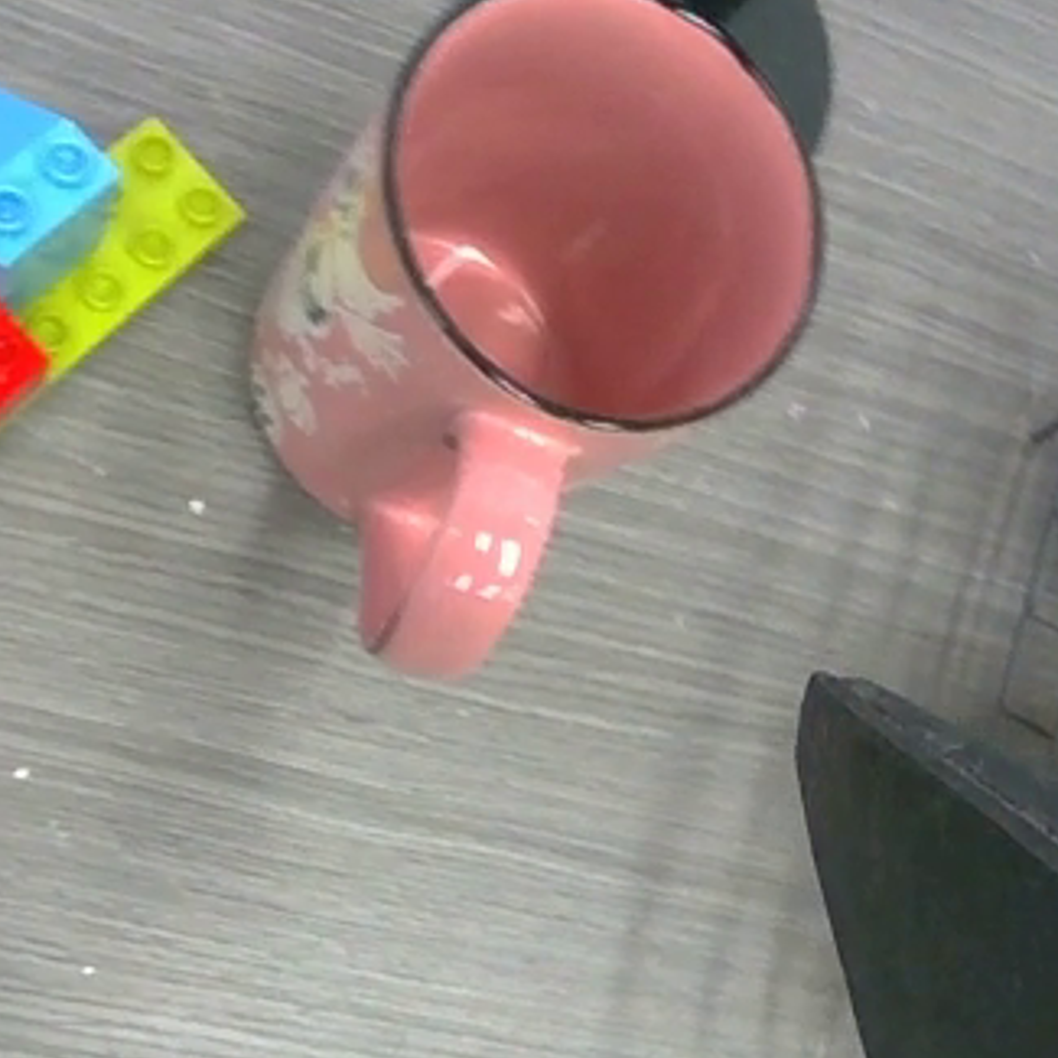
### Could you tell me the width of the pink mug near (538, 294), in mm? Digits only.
73

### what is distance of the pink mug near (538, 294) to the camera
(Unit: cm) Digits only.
35.0

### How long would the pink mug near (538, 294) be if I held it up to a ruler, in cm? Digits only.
12.9

